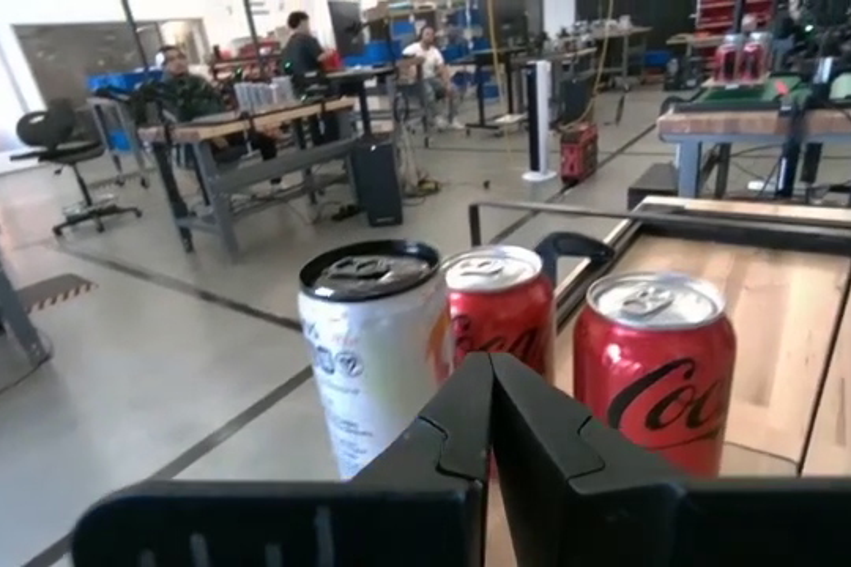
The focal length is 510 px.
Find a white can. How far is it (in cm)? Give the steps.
Pixel: (371, 370)
Edge pixels: (312, 370), (448, 337)
Span in the image = sqrt((448 - 312)**2 + (370 - 337)**2) = 140 px
True span ~ 5.2 cm
Distance from the camera = focal length * true span / span in the image = 510 * 5.2 / 140 = 18.9 cm
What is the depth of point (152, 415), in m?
1.919
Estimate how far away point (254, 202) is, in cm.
382.4
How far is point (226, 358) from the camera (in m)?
2.240
